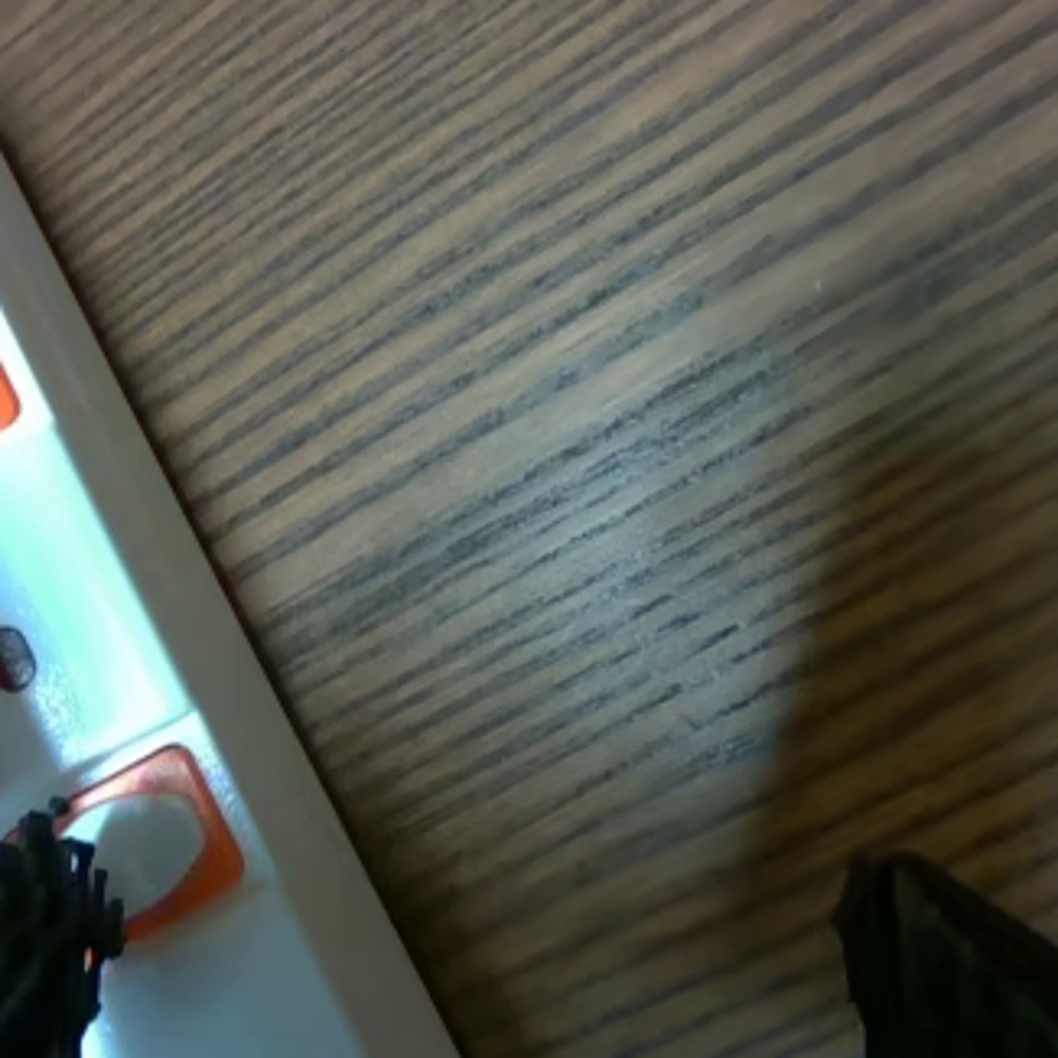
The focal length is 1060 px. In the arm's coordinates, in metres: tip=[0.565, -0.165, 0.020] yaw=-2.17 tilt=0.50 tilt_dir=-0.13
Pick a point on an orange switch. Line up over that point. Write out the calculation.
Orange switch: at (183, 848)
Where the gripper would land: (544, 831)
Offset right in the image ≈ -0.033 m
Offset up in the image ≈ 0.002 m
Image right, in the arm's axes = (cos(yaw), sin(yaw)) = (cos(-2.17), sin(-2.17)) = (-0.564, -0.826)
Image up, in the arm's axes = (-sin(yaw), cos(yaw)) = (0.826, -0.564)
Move = offset right × image right + offset up × image up = -0.033 × (-0.564, -0.826) + 0.002 × (0.826, -0.564) = (0.020, 0.026) m
Goal = tip + move = (0.565, -0.165) + (0.020, 0.026) = (0.585, -0.139) m
Length of the move = √(0.020² + 0.026²) = 0.033 m
Already lined up (within 0.02 m)? 0.033 ≥ 0.02, so no
